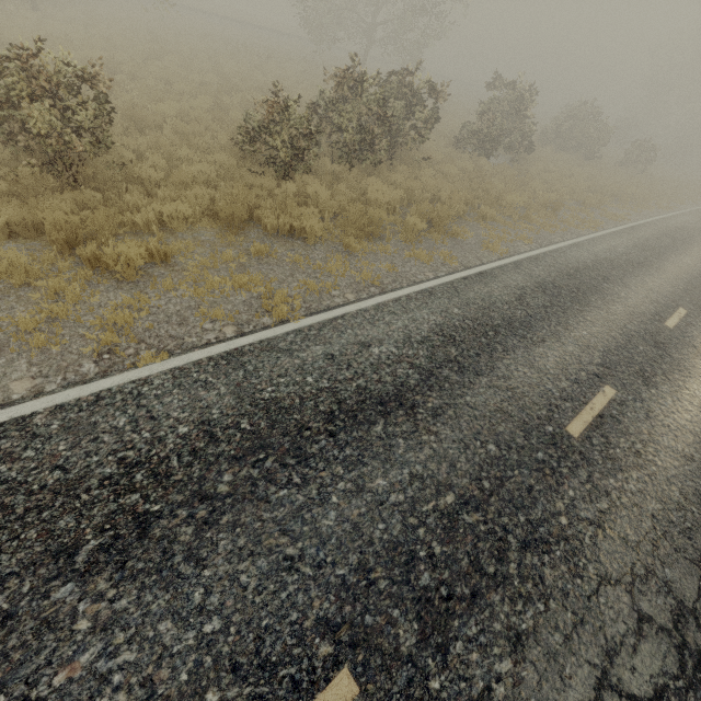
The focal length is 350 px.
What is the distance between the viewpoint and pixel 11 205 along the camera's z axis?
552 cm

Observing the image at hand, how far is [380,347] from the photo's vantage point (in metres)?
5.39

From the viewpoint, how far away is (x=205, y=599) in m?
2.70

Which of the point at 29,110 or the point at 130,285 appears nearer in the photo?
the point at 130,285

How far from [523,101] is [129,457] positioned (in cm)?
2256

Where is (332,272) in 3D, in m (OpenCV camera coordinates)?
(-0.36, -1.55, 6.95)

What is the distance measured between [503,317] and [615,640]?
500cm

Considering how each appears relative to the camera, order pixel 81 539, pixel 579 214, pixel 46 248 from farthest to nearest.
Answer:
pixel 579 214
pixel 46 248
pixel 81 539

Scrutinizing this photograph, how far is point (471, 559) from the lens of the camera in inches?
133

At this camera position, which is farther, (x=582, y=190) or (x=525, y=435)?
(x=582, y=190)

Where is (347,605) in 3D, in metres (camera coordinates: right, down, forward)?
(-0.02, 2.10, 2.88)

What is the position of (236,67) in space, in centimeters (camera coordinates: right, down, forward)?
(-585, -1446, 1791)

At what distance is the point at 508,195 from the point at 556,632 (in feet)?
41.4

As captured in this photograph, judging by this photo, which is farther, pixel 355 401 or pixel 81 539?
pixel 355 401

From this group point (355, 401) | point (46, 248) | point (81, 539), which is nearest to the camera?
point (81, 539)

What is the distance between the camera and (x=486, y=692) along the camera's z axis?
2.70 m

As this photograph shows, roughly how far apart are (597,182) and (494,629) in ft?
83.7

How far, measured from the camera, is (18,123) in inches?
255

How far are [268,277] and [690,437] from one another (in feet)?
24.4

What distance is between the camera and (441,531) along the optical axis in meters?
3.51

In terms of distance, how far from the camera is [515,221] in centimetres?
1214

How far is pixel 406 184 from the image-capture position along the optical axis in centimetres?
1104
